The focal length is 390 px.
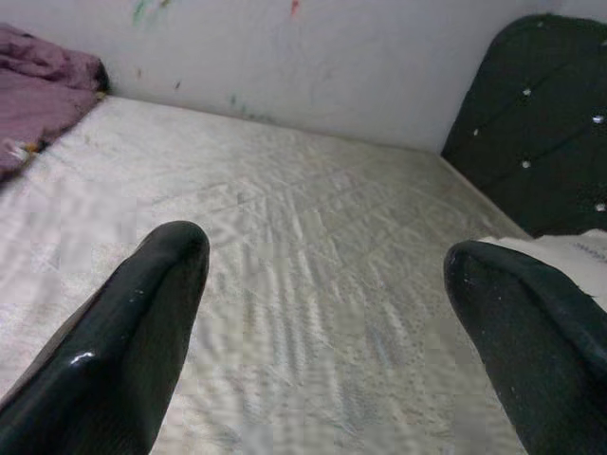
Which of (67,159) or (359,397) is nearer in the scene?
(359,397)

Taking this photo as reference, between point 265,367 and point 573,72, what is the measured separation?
3.692 ft

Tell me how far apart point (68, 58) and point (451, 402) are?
1290 millimetres

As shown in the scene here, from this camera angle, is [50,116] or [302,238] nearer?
[302,238]

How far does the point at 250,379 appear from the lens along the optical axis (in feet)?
1.673

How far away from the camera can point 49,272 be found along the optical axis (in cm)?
58.0

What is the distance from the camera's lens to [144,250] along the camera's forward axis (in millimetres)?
82

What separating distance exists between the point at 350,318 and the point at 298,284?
110mm

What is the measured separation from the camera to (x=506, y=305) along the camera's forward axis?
79mm

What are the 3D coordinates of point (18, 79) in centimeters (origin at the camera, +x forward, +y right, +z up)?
(105.2, -79.0, 40.7)

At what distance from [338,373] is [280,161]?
2.343ft

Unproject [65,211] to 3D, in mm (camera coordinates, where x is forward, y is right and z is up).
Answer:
(705, -443, 28)

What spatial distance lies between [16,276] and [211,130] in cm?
75.2

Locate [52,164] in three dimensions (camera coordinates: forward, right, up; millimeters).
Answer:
(824, -547, 135)

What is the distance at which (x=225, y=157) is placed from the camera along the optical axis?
1.061 metres

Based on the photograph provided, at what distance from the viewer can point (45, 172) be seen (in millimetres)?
794

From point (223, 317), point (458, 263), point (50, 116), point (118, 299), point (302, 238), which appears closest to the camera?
point (118, 299)

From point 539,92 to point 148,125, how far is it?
1.162 meters

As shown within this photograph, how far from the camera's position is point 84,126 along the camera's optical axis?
3.310 ft

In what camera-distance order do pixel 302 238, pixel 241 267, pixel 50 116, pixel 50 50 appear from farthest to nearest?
1. pixel 50 50
2. pixel 50 116
3. pixel 302 238
4. pixel 241 267

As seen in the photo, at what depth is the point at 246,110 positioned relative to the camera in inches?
53.78

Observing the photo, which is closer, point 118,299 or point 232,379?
point 118,299

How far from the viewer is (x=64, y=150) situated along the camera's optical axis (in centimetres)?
88.4
